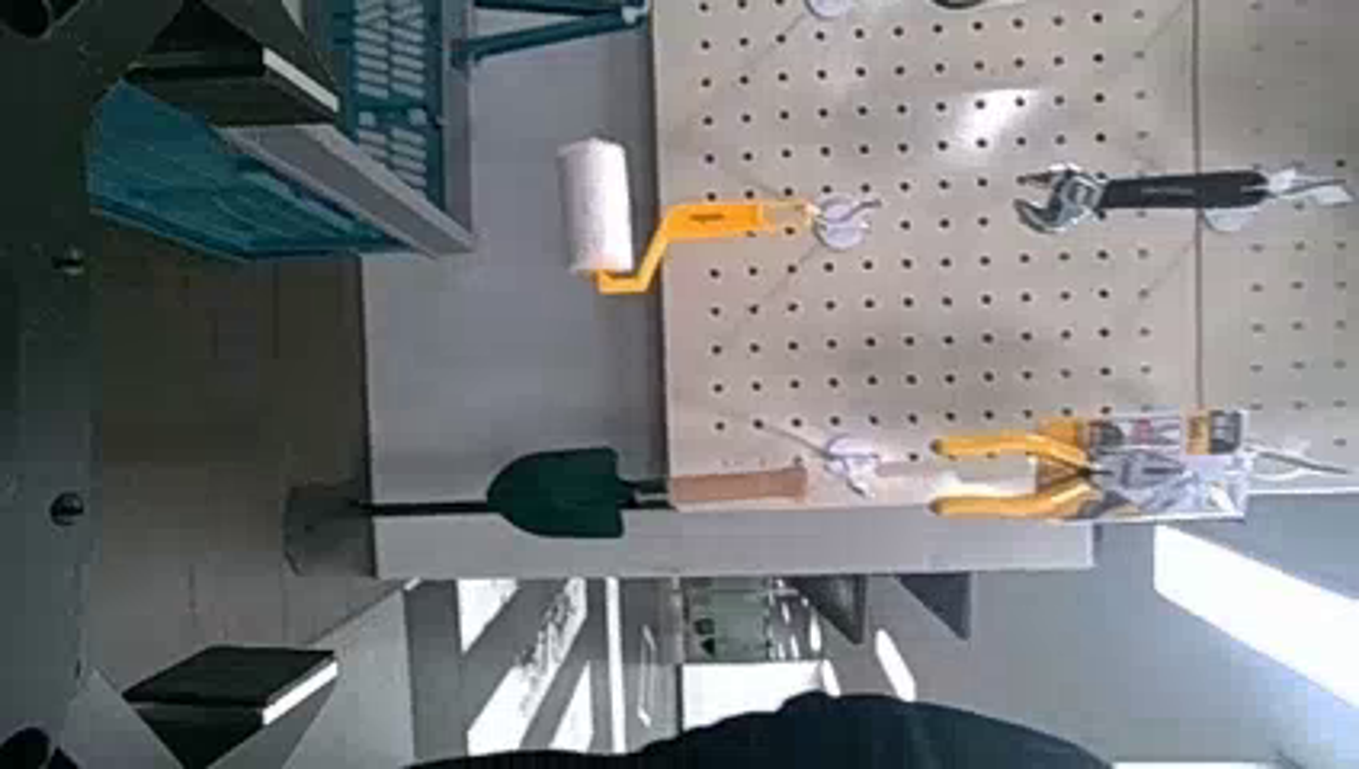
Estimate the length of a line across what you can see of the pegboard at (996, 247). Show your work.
Physical size ≈ 38.6 cm
Endpoints: (676, 255), (1195, 243)
Size in the image = sqrt((1195 - 676)^2 + (255 - 243)^2) = 519 px
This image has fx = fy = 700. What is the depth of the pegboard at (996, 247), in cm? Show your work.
Distance = focal length * physical size / size in the image = 700 * 38.6 / 519 = 52.1 cm
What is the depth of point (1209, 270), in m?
0.510
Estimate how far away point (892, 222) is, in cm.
52.1
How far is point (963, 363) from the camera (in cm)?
52.1
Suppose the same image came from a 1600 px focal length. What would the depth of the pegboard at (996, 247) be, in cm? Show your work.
Distance = focal length * physical size / size in the image = 1600 * 38.6 / 519 = 119.0 cm
